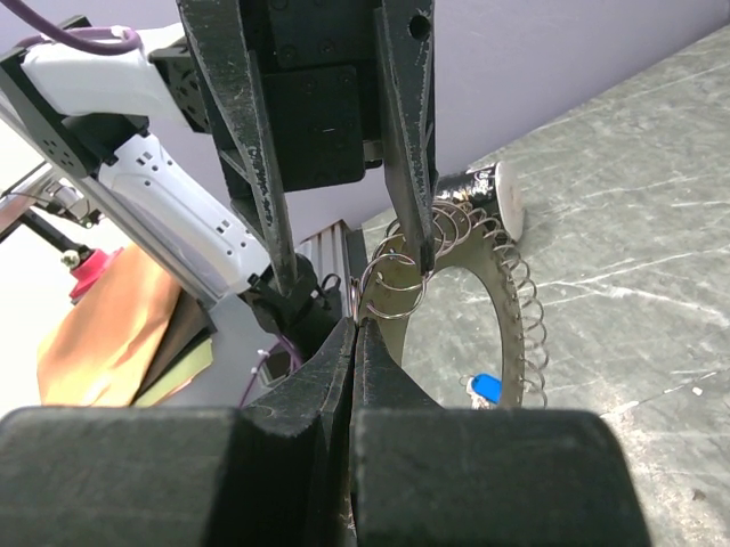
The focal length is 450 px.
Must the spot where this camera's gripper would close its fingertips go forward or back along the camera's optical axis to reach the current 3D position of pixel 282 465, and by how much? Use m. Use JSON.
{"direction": "back", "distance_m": 0.102}

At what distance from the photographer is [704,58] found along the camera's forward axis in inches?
25.56

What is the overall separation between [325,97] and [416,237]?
0.254 feet

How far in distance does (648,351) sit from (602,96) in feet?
1.636

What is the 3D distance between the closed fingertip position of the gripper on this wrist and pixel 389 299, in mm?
19

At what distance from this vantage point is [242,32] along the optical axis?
0.146 meters

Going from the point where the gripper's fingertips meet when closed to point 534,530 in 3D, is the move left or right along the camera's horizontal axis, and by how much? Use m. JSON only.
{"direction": "right", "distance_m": 0.016}

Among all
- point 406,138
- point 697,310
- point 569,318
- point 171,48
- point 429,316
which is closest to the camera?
point 406,138

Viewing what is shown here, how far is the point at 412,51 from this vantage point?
0.149 meters

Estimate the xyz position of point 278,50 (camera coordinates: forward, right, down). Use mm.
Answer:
(167, -36, -83)

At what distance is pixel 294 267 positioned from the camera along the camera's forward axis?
0.137 m

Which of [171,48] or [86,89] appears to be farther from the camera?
[86,89]

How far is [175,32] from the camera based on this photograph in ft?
1.046

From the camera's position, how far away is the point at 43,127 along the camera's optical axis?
404mm

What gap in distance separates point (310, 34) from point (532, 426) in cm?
17.0

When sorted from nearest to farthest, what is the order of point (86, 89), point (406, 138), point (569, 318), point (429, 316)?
point (406, 138), point (86, 89), point (569, 318), point (429, 316)

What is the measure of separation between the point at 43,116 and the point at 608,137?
67.1 centimetres

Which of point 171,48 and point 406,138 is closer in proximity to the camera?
point 406,138

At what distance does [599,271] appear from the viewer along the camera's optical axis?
1.550ft

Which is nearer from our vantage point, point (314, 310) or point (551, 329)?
point (551, 329)

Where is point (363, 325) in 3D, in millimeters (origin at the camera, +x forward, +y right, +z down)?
(135, -3, 16)

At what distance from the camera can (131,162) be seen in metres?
0.453

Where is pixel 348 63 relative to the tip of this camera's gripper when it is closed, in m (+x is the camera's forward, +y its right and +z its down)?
(0.025, -0.004, -0.100)

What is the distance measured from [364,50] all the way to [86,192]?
70.4 centimetres

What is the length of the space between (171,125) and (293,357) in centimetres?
41.8

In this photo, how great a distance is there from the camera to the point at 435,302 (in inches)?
22.32

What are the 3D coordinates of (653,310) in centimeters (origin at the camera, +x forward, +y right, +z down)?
(41.1, 25.9, 3.6)
